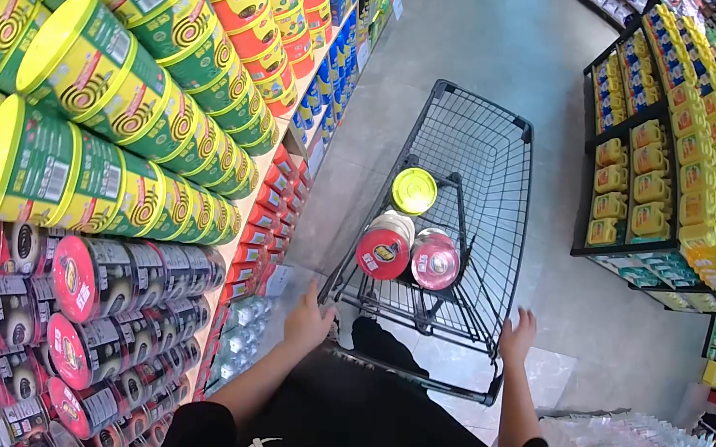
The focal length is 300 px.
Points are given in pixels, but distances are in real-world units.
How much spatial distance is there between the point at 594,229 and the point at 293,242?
5.512 ft

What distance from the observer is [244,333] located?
101.5cm

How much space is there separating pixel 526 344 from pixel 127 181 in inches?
30.07

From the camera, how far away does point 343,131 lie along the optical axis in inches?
60.32

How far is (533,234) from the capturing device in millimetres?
1546

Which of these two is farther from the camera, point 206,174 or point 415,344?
point 415,344

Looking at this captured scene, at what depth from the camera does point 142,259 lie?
0.417 m

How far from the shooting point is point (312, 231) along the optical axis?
4.979 ft

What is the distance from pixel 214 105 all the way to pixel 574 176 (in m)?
1.931

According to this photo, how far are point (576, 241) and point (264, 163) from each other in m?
1.712

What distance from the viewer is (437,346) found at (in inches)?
55.18

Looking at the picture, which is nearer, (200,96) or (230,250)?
(200,96)

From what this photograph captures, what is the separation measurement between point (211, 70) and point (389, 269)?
2.002 feet

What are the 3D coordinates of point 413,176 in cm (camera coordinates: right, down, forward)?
(17.1, -14.5, 89.9)

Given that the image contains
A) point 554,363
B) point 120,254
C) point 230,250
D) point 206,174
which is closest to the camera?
point 120,254

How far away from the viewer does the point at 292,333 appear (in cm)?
51.4

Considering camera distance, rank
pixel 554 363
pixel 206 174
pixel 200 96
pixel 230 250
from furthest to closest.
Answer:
pixel 554 363, pixel 230 250, pixel 206 174, pixel 200 96

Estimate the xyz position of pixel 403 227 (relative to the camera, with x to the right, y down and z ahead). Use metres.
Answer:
(0.129, 0.010, 0.844)

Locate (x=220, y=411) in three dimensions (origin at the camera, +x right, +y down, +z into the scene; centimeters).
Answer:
(-19.6, 27.4, 33.2)

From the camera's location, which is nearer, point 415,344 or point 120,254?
point 120,254

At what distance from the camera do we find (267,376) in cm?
41.8

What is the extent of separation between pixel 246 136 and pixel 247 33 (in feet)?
0.932

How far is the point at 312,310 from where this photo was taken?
1.764 ft
